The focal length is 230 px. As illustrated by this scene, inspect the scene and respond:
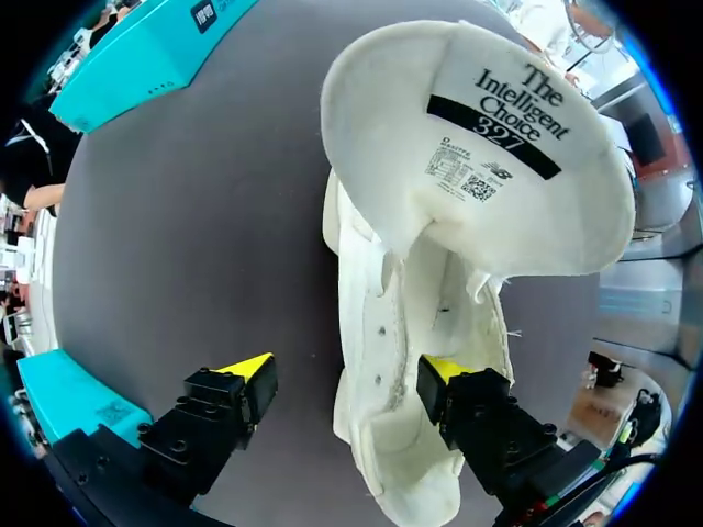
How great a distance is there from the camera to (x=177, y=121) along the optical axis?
0.565 ft

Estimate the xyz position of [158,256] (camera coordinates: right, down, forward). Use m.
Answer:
(-0.185, -0.012, 0.170)

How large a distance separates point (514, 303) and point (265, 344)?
24.2cm

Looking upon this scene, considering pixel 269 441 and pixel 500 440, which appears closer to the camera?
pixel 500 440

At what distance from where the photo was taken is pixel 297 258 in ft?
0.591

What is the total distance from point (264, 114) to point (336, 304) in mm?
194

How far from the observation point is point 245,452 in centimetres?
16.9

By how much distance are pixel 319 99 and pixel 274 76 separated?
0.232ft

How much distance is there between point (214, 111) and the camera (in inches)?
6.95

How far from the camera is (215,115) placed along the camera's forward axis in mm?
177

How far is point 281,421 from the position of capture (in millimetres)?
174

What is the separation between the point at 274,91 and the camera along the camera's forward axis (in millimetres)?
182

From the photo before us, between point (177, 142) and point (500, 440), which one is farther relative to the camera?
point (177, 142)

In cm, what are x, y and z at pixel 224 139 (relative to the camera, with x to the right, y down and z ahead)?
(-12.1, -12.6, 17.7)

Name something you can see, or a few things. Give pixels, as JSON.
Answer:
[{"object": "shoe", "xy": [406, 328]}]

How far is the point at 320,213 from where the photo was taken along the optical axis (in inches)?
7.17

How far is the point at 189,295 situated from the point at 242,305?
0.055 metres
